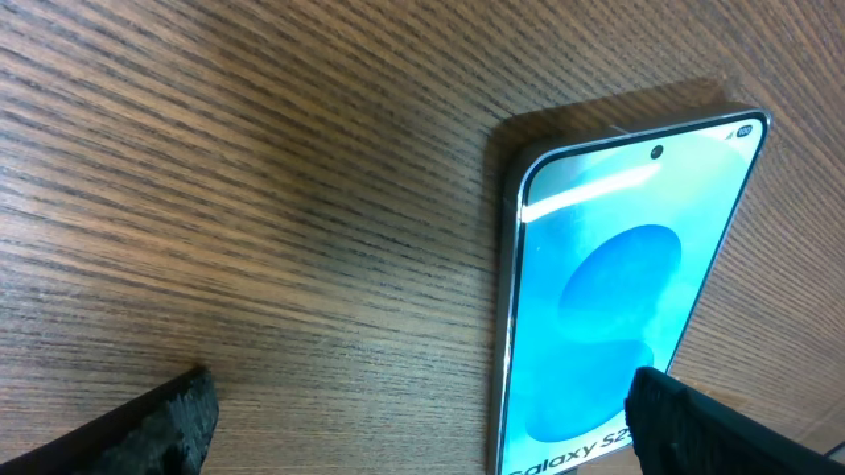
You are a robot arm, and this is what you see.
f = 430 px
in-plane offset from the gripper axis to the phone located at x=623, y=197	0.049 metres to the right, 0.036 metres up.
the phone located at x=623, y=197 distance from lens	0.102 metres.
